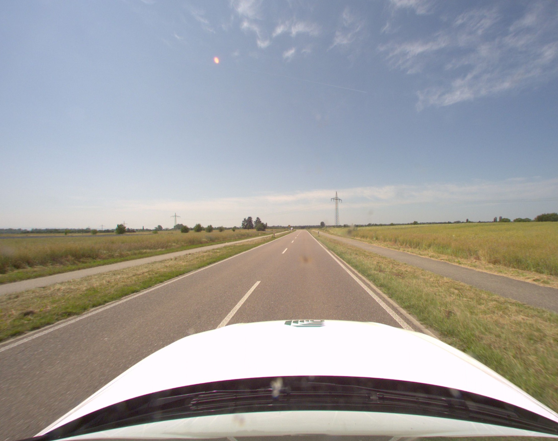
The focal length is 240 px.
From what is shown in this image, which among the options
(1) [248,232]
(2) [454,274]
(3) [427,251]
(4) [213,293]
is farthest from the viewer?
(1) [248,232]

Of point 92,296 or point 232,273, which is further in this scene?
point 232,273

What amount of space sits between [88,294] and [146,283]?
1.32m

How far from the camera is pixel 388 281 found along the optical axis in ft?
20.4

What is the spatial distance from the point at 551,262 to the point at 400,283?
281 inches

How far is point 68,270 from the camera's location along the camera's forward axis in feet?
41.4

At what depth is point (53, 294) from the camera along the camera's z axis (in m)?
7.30

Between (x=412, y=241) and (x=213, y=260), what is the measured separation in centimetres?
1676

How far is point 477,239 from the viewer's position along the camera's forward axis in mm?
13668

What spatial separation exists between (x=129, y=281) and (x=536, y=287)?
12.3 meters

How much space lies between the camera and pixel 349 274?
778 centimetres

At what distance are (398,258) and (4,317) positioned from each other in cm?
1475

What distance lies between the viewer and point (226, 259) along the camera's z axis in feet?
42.0

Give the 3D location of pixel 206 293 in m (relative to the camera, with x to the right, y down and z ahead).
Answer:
(-1.69, 1.71, 5.94)

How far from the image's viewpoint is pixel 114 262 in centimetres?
1531

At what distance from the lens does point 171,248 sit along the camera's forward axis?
23.4 m

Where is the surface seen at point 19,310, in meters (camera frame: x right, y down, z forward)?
(-5.38, 1.86, 5.60)

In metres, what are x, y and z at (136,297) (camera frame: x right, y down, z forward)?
(-3.27, 1.78, 5.97)

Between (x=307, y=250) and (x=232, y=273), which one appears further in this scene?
(x=307, y=250)

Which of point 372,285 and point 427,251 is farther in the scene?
point 427,251

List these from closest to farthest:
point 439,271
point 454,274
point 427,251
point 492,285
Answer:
1. point 492,285
2. point 454,274
3. point 439,271
4. point 427,251

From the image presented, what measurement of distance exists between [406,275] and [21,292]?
1143cm

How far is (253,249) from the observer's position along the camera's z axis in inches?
730
